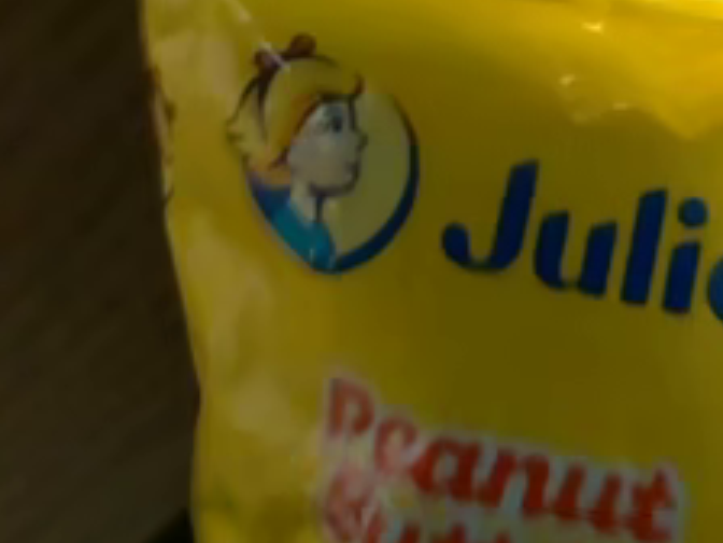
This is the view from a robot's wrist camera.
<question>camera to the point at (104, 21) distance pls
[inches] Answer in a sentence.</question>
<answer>The camera sees the point at (104, 21) at a depth of 3.6in.</answer>
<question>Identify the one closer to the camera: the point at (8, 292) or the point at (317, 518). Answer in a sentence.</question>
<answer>Between the point at (8, 292) and the point at (317, 518), the one closer to the camera is the point at (317, 518).</answer>
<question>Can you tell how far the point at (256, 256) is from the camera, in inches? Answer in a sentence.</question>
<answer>In camera coordinates, the point at (256, 256) has a depth of 2.6in.</answer>
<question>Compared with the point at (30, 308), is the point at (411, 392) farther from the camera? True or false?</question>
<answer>False</answer>
